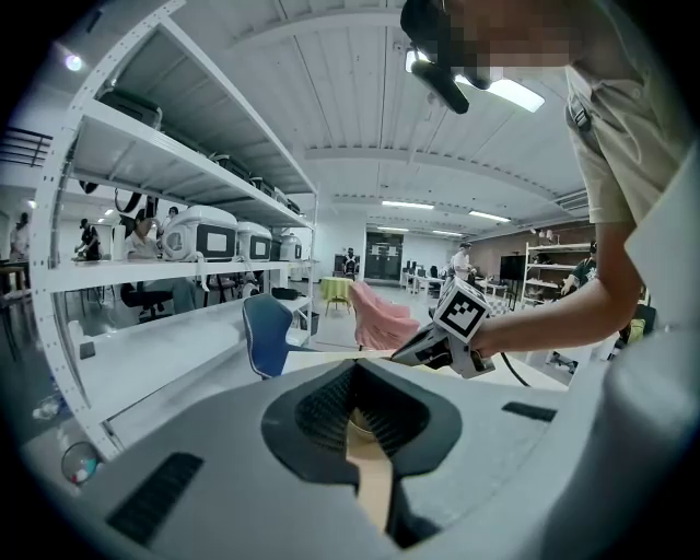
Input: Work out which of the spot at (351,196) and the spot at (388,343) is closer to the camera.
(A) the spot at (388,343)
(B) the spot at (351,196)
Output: (A) the spot at (388,343)
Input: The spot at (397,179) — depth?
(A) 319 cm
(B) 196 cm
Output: (A) 319 cm
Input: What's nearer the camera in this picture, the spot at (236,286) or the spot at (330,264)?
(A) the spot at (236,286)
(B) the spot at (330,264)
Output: (A) the spot at (236,286)
